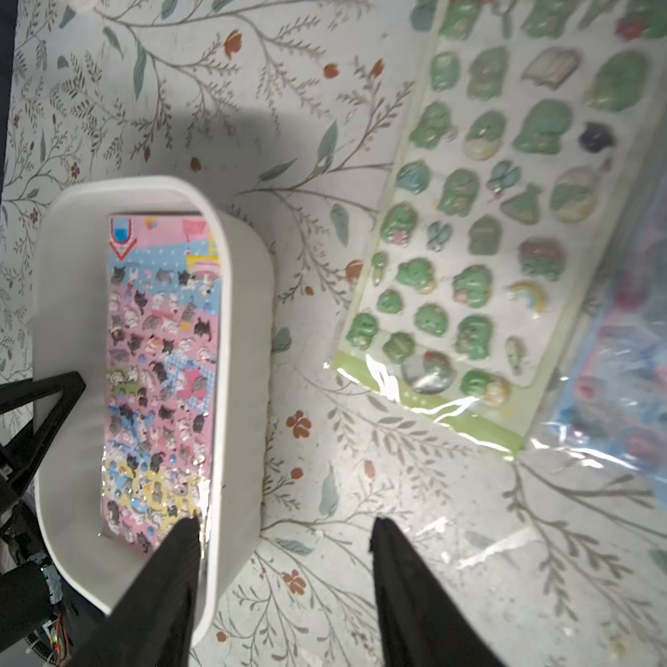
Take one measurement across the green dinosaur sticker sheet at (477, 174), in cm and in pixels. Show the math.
Real size ≈ 9.4 cm
Edge pixels: (403, 143), (611, 231)
Size in pixels = √((611 − 403)² + (231 − 143)²) = 226 px
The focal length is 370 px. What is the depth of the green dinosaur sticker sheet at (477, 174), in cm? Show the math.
Distance = focal length × real size / size in pixels = 370 × 9.4 / 226 = 15.4 cm
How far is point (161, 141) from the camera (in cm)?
28.6
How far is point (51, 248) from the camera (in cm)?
24.0
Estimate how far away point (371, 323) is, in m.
0.20
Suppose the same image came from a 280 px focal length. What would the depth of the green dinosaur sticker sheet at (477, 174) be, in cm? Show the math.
Distance = focal length × real size / size in pixels = 280 × 9.4 / 226 = 11.6 cm
